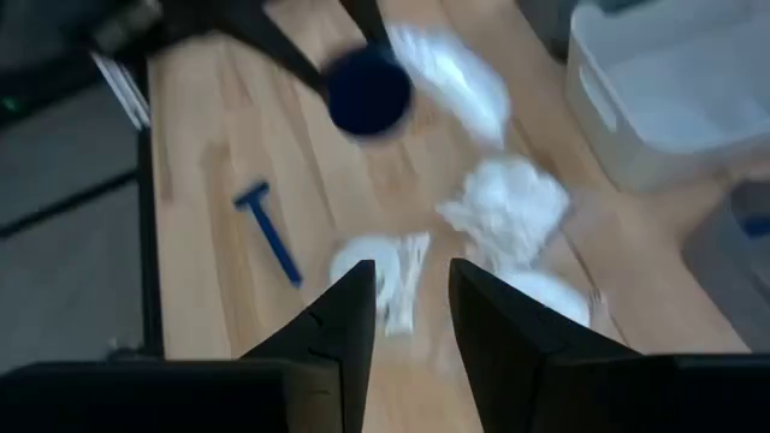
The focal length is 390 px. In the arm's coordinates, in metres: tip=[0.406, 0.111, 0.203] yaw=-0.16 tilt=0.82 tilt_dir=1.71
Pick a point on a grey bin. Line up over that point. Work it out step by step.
Grey bin: at (726, 253)
Where the gripper would land: (482, 348)
Error right in the image ~ 0.150 m
Error up in the image ~ 0.046 m
Image right, in the arm's axes = (cos(yaw), sin(yaw)) = (cos(-0.16), sin(-0.16)) = (0.987, -0.159)
Image up, in the arm's axes = (-sin(yaw), cos(yaw)) = (0.159, 0.987)
Move = error right * image right + error up * image up = 0.150 * (0.987, -0.159) + 0.046 * (0.159, 0.987) = (0.155, 0.022) m
New position = tip + move = (0.406, 0.111) + (0.155, 0.022) = (0.561, 0.133) m
Distance to move = sqrt(0.155**2 + 0.022**2) = 0.157 m
Lined up before moving (within 0.02 m)? 0.157 >= 0.02, so no
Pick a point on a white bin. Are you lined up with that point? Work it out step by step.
White bin: at (669, 66)
Where the gripper would land: (482, 348)
Error right in the image ~ 0.182 m
Error up in the image ~ 0.230 m
Image right, in the arm's axes = (cos(yaw), sin(yaw)) = (cos(-0.16), sin(-0.16)) = (0.987, -0.159)
Image up, in the arm's axes = (-sin(yaw), cos(yaw)) = (0.159, 0.987)
Move = error right * image right + error up * image up = 0.182 * (0.987, -0.159) + 0.230 * (0.159, 0.987) = (0.216, 0.198) m
New position = tip + move = (0.406, 0.111) + (0.216, 0.198) = (0.622, 0.309) m
Distance to move = sqrt(0.216**2 + 0.198**2) = 0.293 m
Lined up (within 0.02 m)? 0.293 >= 0.02, so no
